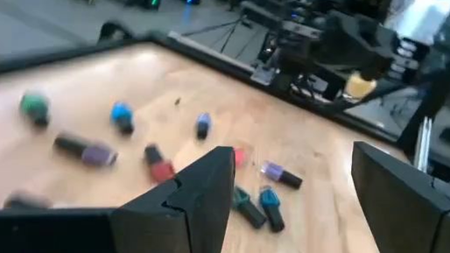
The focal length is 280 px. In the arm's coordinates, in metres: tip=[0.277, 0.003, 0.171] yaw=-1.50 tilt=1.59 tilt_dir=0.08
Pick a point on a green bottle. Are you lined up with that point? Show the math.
Green bottle: pixel (34, 101)
Spot straight below the gripper: below the image
Offset right in the image ~ -0.248 m
Offset up in the image ~ 0.214 m
Image right, in the arm's axes = (cos(yaw), sin(yaw)) = (cos(-1.50), sin(-1.50)) = (0.071, -0.997)
Image up, in the arm's axes = (-sin(yaw), cos(yaw)) = (0.997, 0.071)
Move = offset right * image right + offset up * image up = -0.248 * (0.071, -0.997) + 0.214 * (0.997, 0.071) = (0.196, 0.262) m
New position = tip + move = (0.277, 0.003) + (0.196, 0.262) = (0.473, 0.265) m
Distance to move = sqrt(0.196**2 + 0.262**2) = 0.327 m
Lined up (within 0.02 m)? 0.327 >= 0.02, so no
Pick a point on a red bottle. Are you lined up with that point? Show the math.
Red bottle: pixel (161, 167)
Spot straight below the gripper: below the image
Offset right in the image ~ -0.080 m
Offset up in the image ~ 0.177 m
Image right, in the arm's axes = (cos(yaw), sin(yaw)) = (cos(-1.50), sin(-1.50)) = (0.071, -0.997)
Image up, in the arm's axes = (-sin(yaw), cos(yaw)) = (0.997, 0.071)
Move = offset right * image right + offset up * image up = -0.080 * (0.071, -0.997) + 0.177 * (0.997, 0.071) = (0.171, 0.092) m
New position = tip + move = (0.277, 0.003) + (0.171, 0.092) = (0.448, 0.095) m
Distance to move = sqrt(0.171**2 + 0.092**2) = 0.194 m
Lined up (within 0.02 m)? 0.194 >= 0.02, so no
